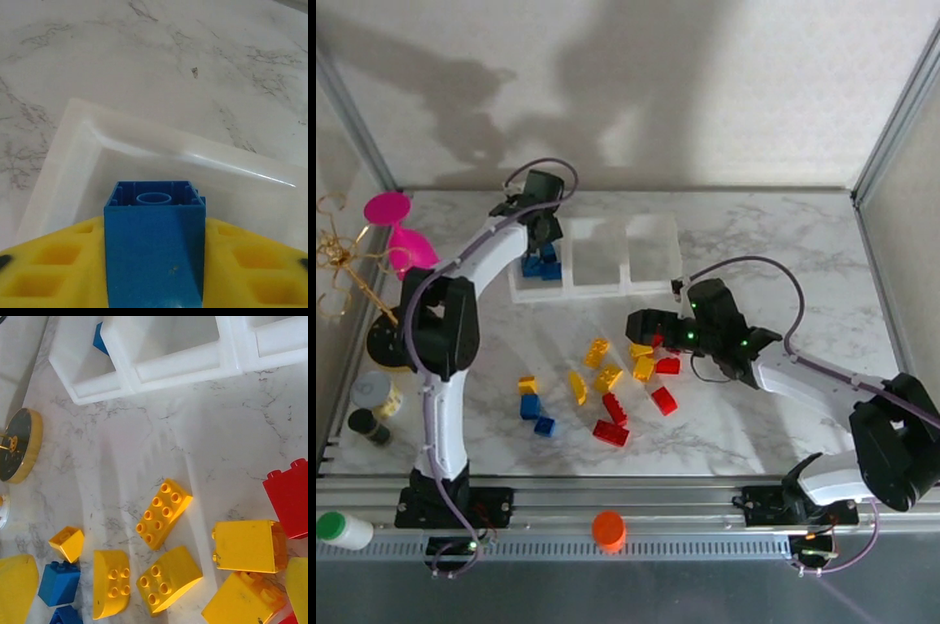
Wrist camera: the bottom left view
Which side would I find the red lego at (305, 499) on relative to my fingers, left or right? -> Right.
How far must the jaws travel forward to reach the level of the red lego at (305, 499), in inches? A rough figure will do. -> 2 inches.
